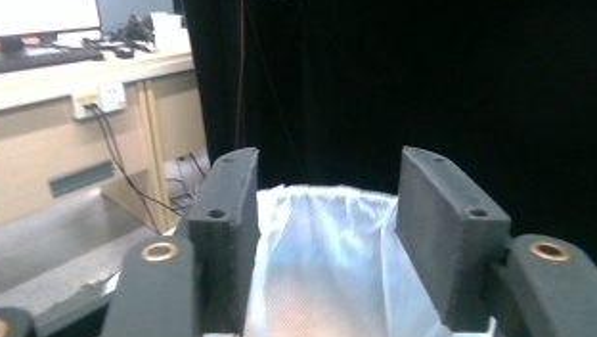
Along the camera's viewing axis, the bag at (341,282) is 0.34 meters out.
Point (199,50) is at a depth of 1.27 meters.
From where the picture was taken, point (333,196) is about 0.33 meters away.
